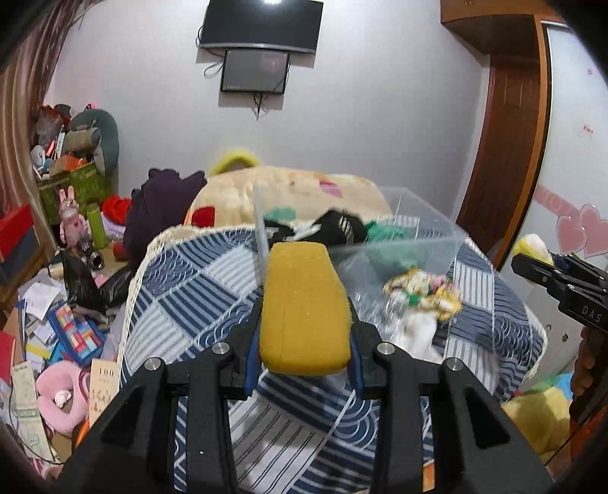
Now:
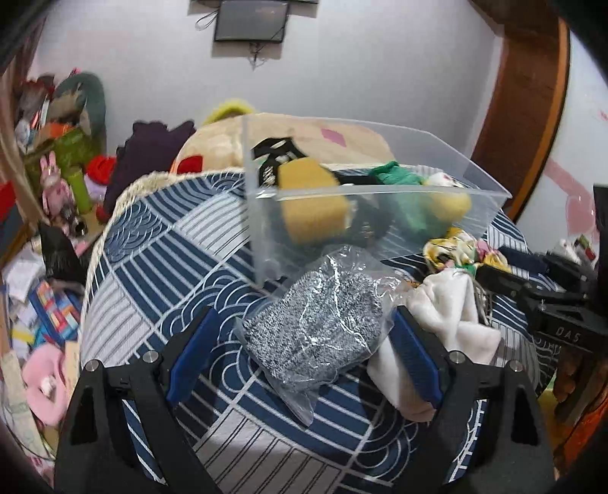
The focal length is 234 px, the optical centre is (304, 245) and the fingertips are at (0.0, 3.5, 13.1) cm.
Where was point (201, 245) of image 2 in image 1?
[226, 285]
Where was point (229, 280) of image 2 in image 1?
[248, 310]
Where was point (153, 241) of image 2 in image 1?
[187, 281]
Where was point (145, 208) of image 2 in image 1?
[177, 254]
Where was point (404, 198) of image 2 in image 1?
[379, 251]
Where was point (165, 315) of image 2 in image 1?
[201, 333]
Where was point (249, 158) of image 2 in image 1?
[260, 220]
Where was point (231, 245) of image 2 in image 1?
[249, 286]
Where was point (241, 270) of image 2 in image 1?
[257, 303]
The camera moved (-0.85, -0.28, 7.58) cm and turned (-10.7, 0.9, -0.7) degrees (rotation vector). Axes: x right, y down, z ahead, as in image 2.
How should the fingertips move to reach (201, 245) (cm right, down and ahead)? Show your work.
Same point in image 1: (226, 285)
Lens distortion: small
Without the rotation = (226, 285) rotated by (10.7, -0.9, 0.7) degrees = (223, 240)
Shift in x = 223 − 201 = 22 px
Pixels from centre = 223 − 304 = -81 px
Depth = (focal length × move right − pixels from centre × move ahead) / shift = (234 × (-0.85) − (-81) × 7.58) / 22 = (-198.9 − (-613.98)) / 22 = 415.08 / 22 = 18.9 cm
Right of the camera ≈ -8.9 cm
Down from the camera ≈ 0.0 cm
From the fingertips = (right, down, depth) − fingertips = (-8.9, 0.0, 18.9) − (0.0, 3.5, 13.1) = (-8.9, -3.5, 5.8) cm
If I closed now, would that point be between the fingertips? no
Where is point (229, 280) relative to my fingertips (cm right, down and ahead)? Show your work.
Same point in image 1: (248, 310)
Lens distortion: small
Without the rotation = (248, 310) rotated by (10.7, -0.9, 0.7) degrees = (245, 264)
Shift in x = 245 − 229 = 16 px
Pixels from centre = 245 − 304 = -59 px
Depth = (focal length × move right − pixels from centre × move ahead) / shift = (234 × (-0.85) − (-59) × 7.58) / 16 = (-198.9 − (-447.22)) / 16 = 248.32 / 16 = 15.5 cm
Right of the camera ≈ -5.2 cm
Down from the camera ≈ 2.4 cm
From the fingertips = (right, down, depth) − fingertips = (-5.2, 2.4, 15.5) − (0.0, 3.5, 13.1) = (-5.2, -1.1, 2.4) cm
If I closed now, would that point be between the fingertips? no
